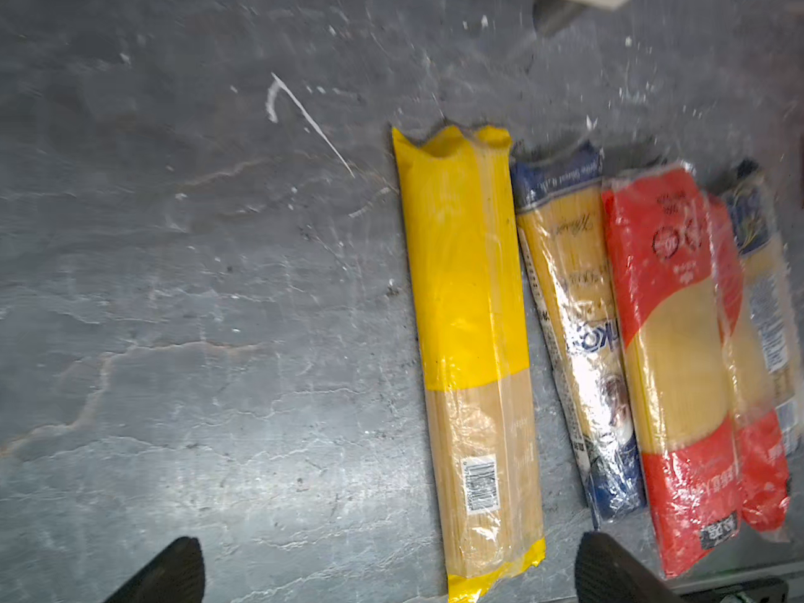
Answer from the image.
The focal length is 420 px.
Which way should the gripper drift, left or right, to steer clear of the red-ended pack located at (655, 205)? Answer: left
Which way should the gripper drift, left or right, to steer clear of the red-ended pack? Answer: left
